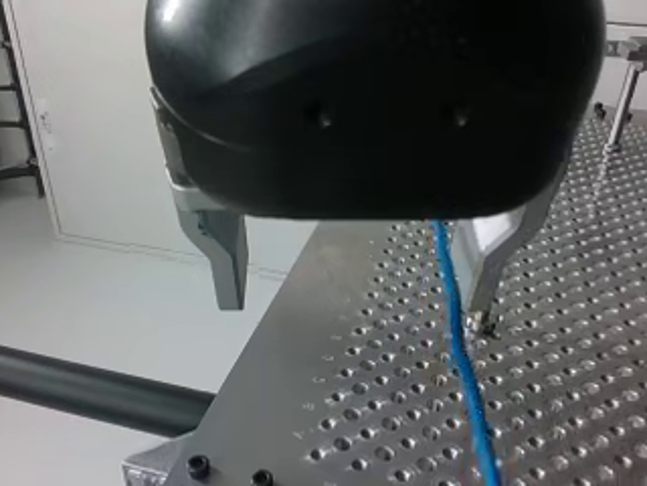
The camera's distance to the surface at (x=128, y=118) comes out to 1.51 metres.
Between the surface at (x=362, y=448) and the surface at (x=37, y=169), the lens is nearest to the surface at (x=362, y=448).
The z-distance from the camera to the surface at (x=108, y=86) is 1.48 metres.
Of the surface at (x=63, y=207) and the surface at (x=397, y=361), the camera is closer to the surface at (x=397, y=361).
